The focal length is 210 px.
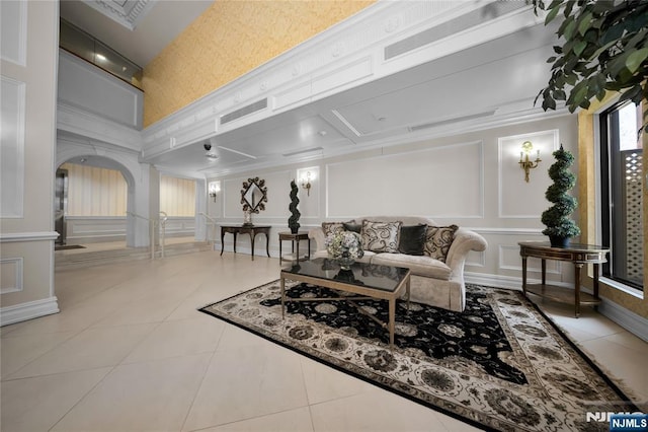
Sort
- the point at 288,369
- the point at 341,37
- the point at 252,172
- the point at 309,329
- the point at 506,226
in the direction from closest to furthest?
the point at 288,369
the point at 309,329
the point at 341,37
the point at 506,226
the point at 252,172

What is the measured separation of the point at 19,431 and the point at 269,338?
1.23 m

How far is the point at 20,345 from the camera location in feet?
5.40

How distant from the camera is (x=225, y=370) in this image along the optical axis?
1.40m

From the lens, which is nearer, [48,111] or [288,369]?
[288,369]

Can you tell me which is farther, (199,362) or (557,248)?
(557,248)

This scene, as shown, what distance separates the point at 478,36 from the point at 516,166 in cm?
215

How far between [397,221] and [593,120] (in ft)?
8.48

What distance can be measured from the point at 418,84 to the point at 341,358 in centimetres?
271

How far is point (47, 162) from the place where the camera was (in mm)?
2229

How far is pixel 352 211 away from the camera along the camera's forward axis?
4449 millimetres

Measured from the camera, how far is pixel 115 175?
7219 millimetres

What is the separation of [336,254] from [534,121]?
3.35m

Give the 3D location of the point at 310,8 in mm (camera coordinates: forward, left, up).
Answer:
(2561, 164, 2483)

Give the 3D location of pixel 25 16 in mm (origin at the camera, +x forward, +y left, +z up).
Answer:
(2143, 2992, 1996)

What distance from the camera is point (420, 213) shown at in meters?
3.75

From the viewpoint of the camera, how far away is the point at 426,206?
12.1 feet

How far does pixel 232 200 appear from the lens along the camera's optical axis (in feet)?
20.7

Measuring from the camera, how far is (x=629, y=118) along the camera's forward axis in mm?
2266

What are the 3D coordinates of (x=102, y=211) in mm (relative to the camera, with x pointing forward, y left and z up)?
(6914, 7164, 148)

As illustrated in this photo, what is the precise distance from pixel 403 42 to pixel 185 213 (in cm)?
964

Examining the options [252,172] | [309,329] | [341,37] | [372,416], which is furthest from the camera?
[252,172]
